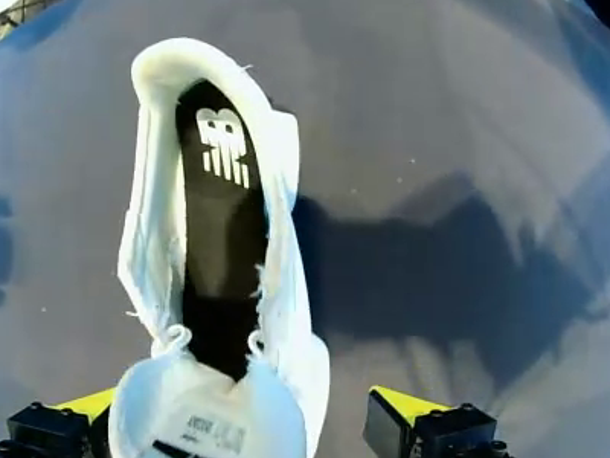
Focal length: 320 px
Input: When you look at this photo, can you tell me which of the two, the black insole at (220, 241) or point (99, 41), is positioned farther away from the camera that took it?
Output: point (99, 41)
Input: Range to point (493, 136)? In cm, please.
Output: roughly 23.3cm
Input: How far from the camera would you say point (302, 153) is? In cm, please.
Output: roughly 23.4cm
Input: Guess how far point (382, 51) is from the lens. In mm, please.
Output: roughly 239mm
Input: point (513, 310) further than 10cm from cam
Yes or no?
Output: yes
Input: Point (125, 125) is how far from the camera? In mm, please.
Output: roughly 240mm
